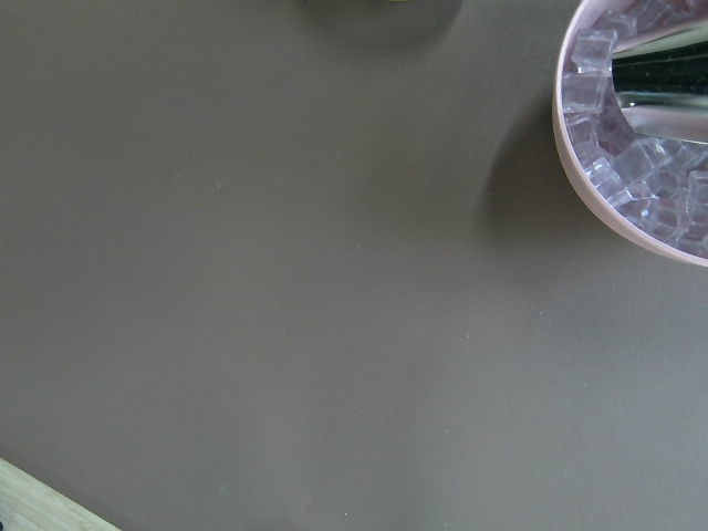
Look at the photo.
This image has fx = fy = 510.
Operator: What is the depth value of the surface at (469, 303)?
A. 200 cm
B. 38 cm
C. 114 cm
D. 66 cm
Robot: B
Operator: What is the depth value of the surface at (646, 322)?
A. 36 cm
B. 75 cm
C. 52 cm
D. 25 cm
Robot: A
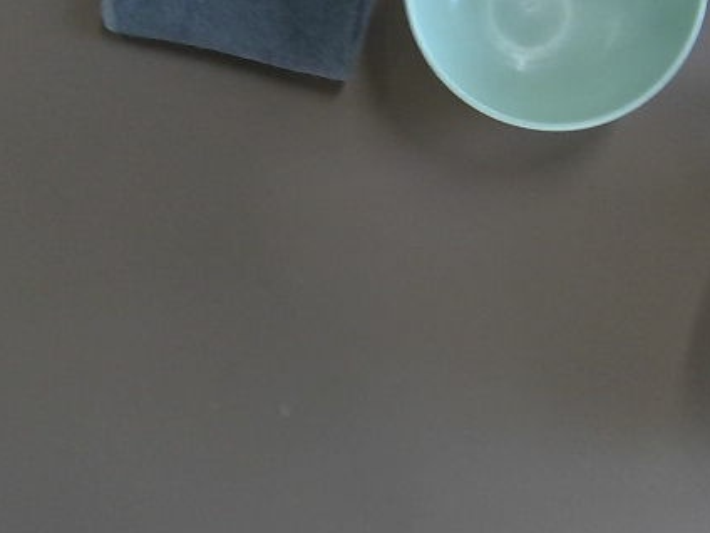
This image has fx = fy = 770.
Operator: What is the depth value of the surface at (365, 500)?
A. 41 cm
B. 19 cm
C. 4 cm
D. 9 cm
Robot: A
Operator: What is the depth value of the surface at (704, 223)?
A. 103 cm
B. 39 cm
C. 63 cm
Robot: B
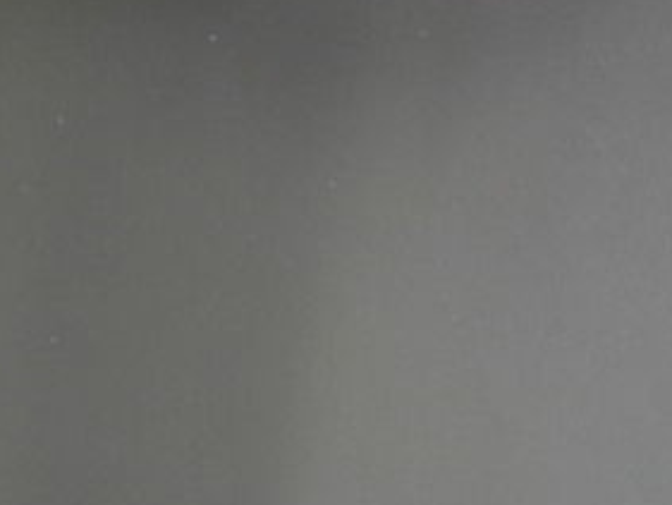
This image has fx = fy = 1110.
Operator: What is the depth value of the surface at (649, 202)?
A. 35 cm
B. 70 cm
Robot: A
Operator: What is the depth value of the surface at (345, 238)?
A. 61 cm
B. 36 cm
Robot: B
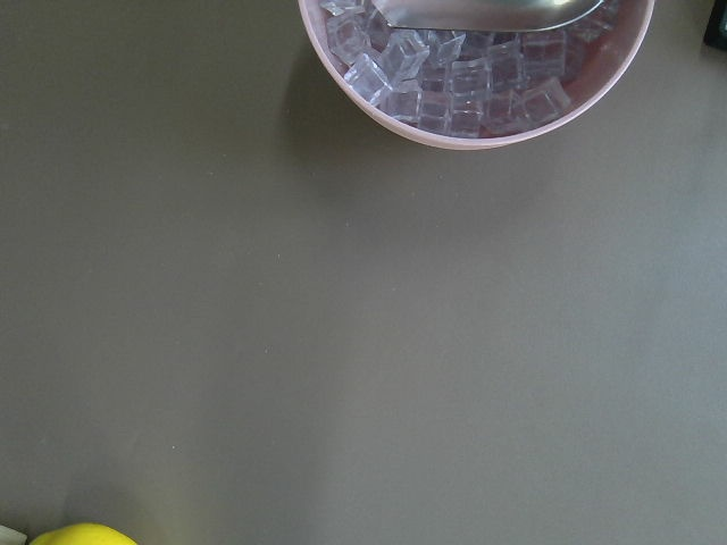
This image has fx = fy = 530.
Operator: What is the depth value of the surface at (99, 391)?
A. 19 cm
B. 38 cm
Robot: B
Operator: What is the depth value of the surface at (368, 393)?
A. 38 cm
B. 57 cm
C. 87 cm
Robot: A
